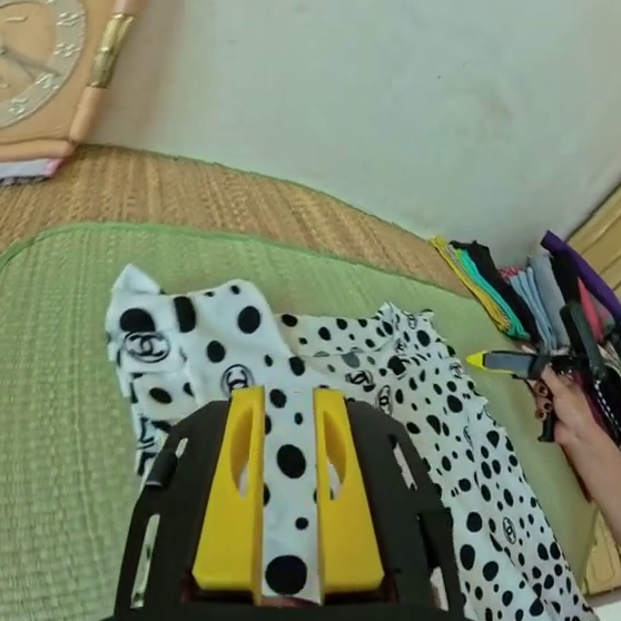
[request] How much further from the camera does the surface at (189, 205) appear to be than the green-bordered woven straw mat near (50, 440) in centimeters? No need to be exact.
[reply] around 31cm
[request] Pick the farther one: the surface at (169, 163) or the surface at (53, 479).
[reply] the surface at (169, 163)
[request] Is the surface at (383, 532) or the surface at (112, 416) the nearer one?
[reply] the surface at (383, 532)
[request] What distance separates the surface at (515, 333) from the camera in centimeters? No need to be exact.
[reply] around 86cm
